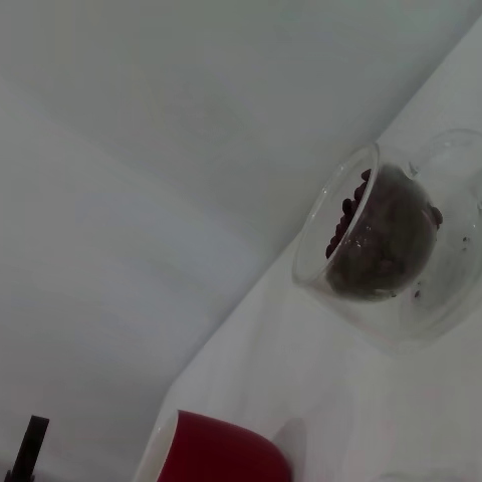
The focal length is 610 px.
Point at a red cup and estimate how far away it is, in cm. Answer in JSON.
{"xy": [198, 447], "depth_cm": 35.1}
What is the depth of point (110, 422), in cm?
109.3
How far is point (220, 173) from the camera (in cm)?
66.4
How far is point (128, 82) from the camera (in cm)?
60.6
